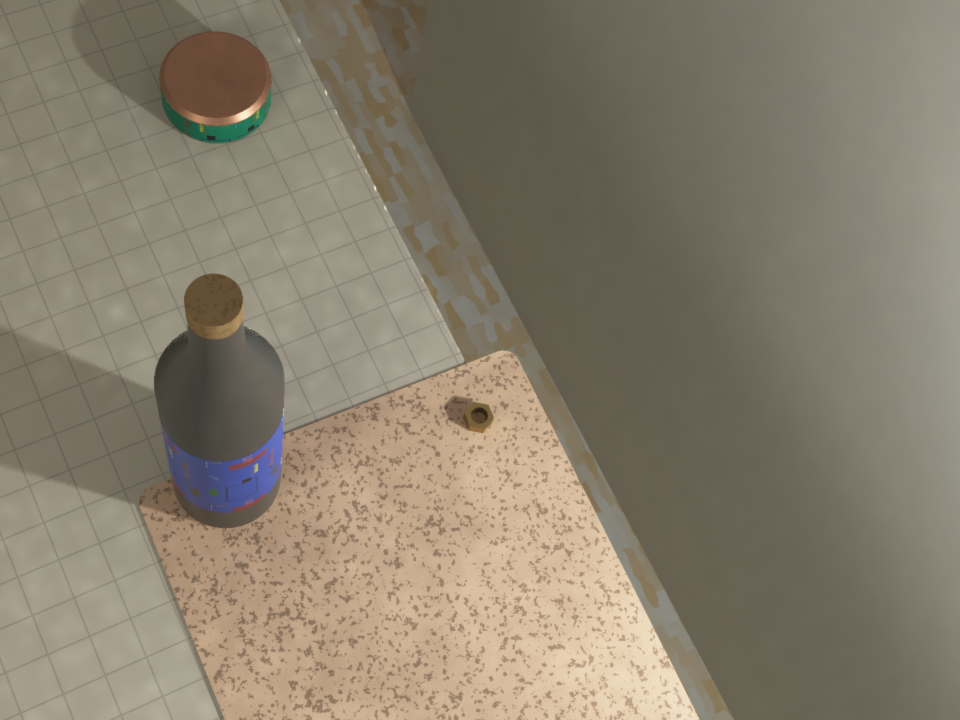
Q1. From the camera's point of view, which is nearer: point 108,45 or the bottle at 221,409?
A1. the bottle at 221,409

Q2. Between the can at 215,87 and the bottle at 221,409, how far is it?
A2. approx. 373 millimeters

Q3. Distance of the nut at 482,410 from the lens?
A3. approx. 1051 millimeters

